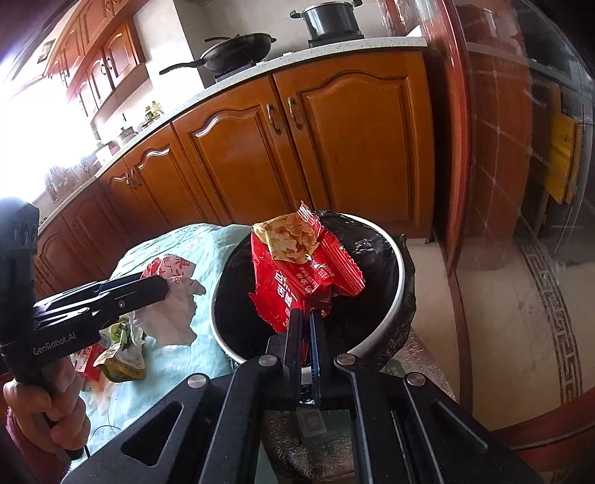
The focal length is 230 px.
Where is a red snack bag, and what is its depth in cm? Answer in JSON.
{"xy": [302, 264], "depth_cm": 13.1}
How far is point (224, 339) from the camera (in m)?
0.194
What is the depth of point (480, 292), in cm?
44.1
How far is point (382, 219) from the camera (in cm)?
82.6
